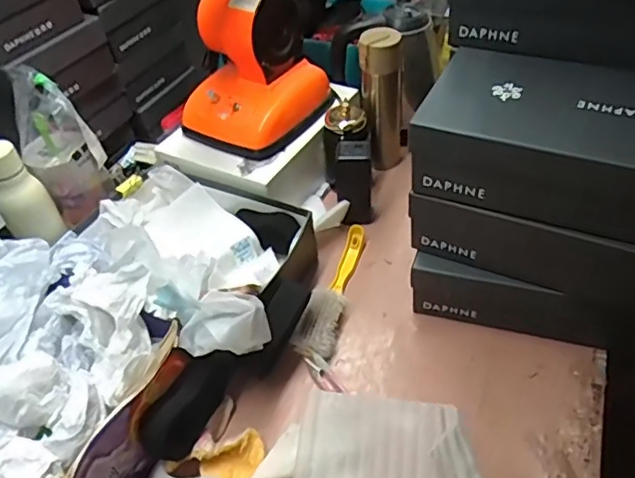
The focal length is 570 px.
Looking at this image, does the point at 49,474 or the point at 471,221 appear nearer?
the point at 49,474

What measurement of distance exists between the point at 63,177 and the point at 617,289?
748 millimetres

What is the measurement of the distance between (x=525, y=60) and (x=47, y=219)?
66.8cm

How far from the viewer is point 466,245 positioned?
698mm

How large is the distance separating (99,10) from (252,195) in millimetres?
376

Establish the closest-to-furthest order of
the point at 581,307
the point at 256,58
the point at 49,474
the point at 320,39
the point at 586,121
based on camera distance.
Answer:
the point at 49,474 < the point at 586,121 < the point at 581,307 < the point at 256,58 < the point at 320,39

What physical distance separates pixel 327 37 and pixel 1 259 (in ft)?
2.233

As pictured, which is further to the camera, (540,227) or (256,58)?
(256,58)

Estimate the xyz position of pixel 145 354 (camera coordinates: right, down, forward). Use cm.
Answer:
(-17.9, 12.1, 60.8)

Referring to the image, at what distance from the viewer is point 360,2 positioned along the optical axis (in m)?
1.174

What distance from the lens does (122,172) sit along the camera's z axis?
1.033 metres

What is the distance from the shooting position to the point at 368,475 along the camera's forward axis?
53.4 centimetres

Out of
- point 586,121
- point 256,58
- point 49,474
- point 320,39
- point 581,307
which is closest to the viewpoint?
point 49,474

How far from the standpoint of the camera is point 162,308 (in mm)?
651

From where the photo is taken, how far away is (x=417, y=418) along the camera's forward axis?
1.750ft

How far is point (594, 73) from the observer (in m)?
0.660

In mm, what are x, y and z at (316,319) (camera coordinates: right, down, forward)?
(-1, 108, 765)

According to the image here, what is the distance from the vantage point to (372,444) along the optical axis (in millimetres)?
541

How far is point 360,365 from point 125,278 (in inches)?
12.30

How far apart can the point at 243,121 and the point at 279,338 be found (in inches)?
13.66

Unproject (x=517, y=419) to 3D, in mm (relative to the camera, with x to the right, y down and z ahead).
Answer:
(237, 214, 660)

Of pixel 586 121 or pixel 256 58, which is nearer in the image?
pixel 586 121

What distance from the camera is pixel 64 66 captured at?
2.980ft
